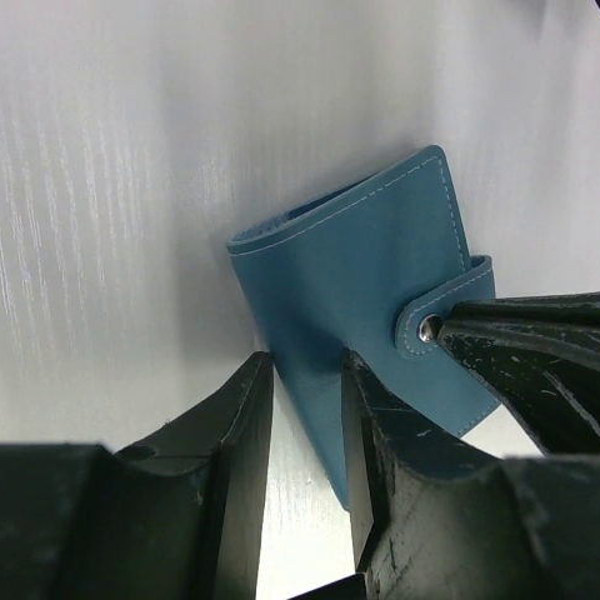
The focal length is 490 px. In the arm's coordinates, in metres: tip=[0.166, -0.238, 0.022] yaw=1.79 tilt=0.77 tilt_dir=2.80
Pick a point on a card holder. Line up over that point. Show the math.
Card holder: at (359, 276)
Where the gripper would land: (305, 363)
Offset right in the image ≈ 0.015 m
Offset up in the image ≈ 0.026 m
Image right, in the arm's axes = (cos(yaw), sin(yaw)) = (cos(1.79), sin(1.79)) = (-0.217, 0.976)
Image up, in the arm's axes = (-sin(yaw), cos(yaw)) = (-0.976, -0.217)
Move = offset right × image right + offset up × image up = 0.015 × (-0.217, 0.976) + 0.026 × (-0.976, -0.217) = (-0.029, 0.009) m
New position = tip + move = (0.166, -0.238) + (-0.029, 0.009) = (0.137, -0.229) m
Length of the move = √((-0.029)² + 0.009²) = 0.030 m
Lined up before the move (within 0.02 m)? 0.030 ≥ 0.02, so no
